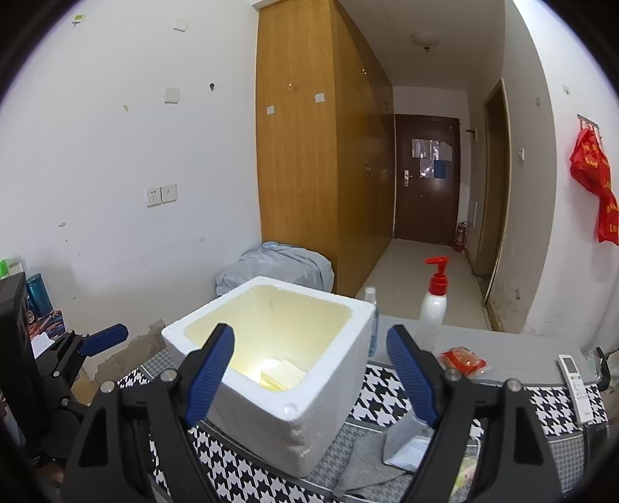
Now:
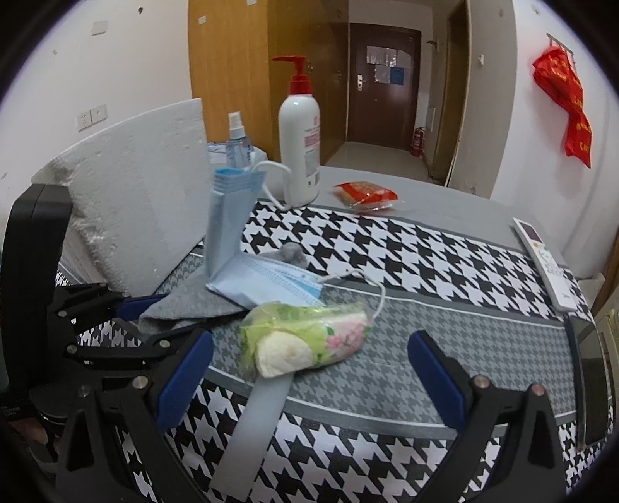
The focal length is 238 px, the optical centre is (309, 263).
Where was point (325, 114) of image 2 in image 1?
[377, 211]
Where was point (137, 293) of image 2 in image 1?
[317, 464]
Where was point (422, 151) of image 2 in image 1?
[464, 246]
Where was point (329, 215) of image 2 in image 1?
hidden
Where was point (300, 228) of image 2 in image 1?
hidden
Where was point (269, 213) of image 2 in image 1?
[397, 383]
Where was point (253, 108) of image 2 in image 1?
[320, 214]
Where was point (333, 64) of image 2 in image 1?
[384, 161]
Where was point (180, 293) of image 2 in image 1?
[359, 466]
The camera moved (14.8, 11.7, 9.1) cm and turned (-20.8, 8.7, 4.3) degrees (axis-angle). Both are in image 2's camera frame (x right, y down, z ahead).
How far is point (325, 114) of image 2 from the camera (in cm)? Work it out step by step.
Match in image 1: (377, 211)
Lens distortion: too large to triangulate
Depth ≈ 211.2 cm
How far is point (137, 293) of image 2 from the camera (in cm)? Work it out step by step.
Match in image 1: (317, 464)
Lens distortion: too large to triangulate
Depth ≈ 17.8 cm
